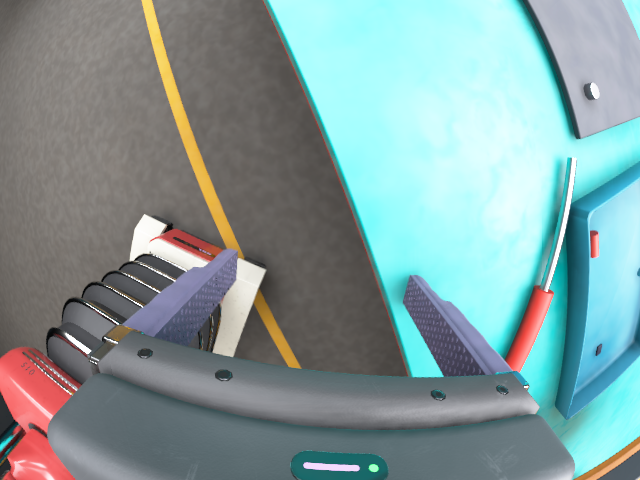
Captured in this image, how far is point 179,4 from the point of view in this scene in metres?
0.788

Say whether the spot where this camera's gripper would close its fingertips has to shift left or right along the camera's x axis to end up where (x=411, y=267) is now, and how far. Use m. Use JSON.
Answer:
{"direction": "right", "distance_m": 0.067}

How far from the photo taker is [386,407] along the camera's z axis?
0.061m

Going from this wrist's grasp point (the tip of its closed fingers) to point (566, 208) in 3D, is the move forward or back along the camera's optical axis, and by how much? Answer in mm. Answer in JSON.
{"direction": "back", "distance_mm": 30}

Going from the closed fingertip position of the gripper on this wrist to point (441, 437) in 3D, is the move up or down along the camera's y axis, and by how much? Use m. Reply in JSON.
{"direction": "down", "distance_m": 0.018}

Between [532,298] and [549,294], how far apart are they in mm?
17

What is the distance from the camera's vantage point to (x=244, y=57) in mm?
863

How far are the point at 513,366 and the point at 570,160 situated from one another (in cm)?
19.6

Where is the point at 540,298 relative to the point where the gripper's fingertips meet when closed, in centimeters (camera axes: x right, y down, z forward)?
(19.2, 2.3, -1.4)

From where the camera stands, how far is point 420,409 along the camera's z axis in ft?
0.199

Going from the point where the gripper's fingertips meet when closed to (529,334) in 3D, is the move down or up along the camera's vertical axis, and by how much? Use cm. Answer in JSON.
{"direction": "down", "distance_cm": 5.8}

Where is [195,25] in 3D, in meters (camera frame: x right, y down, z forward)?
(-0.494, -0.851, 0.820)

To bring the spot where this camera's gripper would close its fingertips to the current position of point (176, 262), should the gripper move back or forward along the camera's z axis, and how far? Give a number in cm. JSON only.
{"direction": "forward", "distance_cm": 61.4}

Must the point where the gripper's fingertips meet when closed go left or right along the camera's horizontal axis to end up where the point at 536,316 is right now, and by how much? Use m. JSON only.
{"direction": "right", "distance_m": 0.192}

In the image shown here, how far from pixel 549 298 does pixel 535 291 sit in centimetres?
1.6

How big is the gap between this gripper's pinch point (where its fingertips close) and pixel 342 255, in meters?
0.836

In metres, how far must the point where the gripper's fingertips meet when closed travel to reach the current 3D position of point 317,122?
0.131

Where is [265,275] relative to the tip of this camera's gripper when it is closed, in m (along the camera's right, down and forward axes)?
(-0.210, 0.107, 0.853)

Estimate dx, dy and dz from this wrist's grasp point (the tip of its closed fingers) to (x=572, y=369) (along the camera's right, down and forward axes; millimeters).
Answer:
(290, 121, 3)

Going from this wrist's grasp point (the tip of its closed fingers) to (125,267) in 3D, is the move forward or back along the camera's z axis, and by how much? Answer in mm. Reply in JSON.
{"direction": "forward", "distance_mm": 482}
